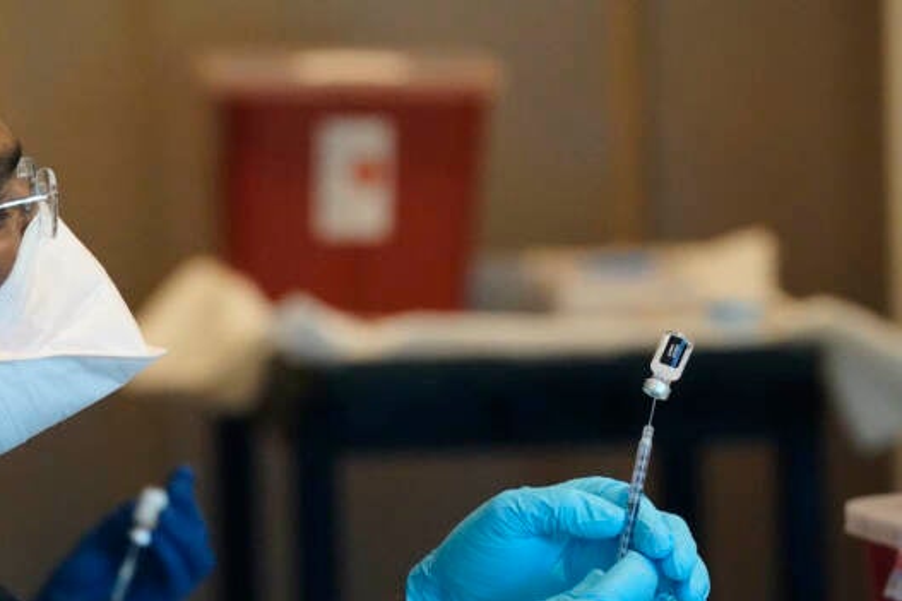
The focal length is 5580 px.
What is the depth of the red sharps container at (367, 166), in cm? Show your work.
Edge pixels: (201, 80), (499, 80)
Physical size ≈ 26.7 cm
Size in pixels = 499 − 201 = 298 px
Depth = focal length × physical size / size in pixels = 5580 × 26.7 / 298 = 500.0 cm
